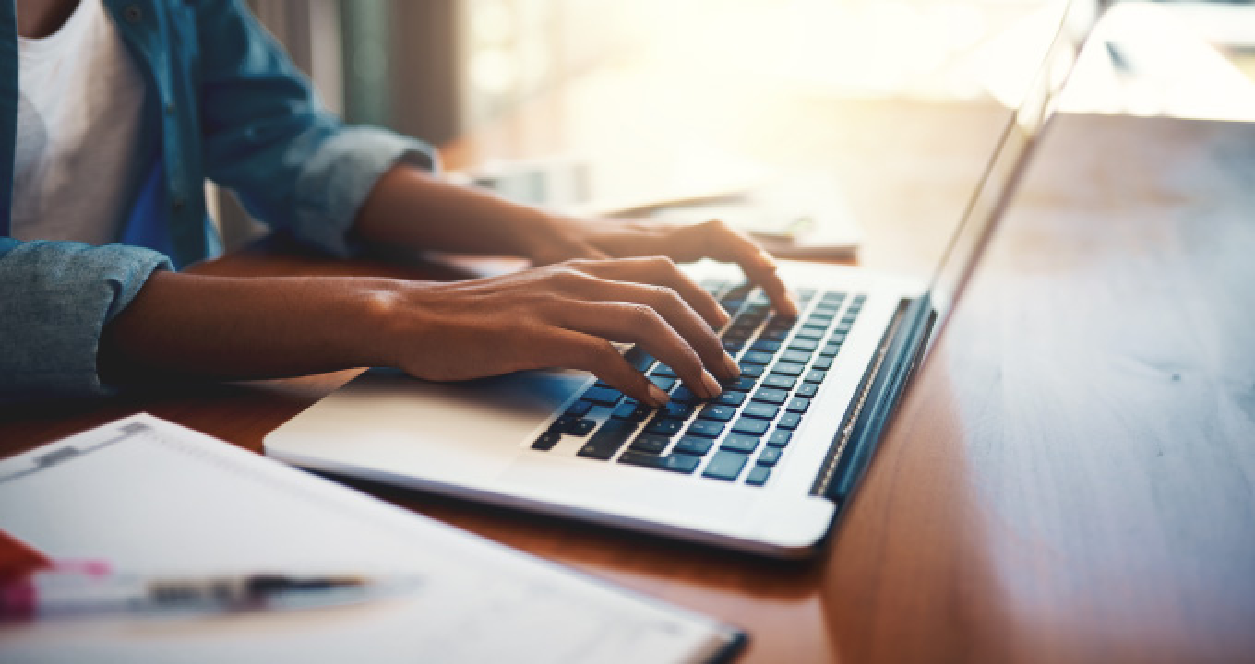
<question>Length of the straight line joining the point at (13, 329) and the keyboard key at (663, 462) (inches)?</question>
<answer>They're about 13.1 inches apart.</answer>
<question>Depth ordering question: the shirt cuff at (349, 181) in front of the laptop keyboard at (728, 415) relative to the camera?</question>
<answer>no</answer>
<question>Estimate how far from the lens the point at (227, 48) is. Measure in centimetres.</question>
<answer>108.9 centimetres from the camera.</answer>
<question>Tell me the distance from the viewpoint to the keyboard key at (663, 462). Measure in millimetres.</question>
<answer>That's 655 millimetres.</answer>
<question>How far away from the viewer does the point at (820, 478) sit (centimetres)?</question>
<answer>Roughly 64.3 centimetres.</answer>
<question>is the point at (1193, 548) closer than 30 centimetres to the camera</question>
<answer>no</answer>
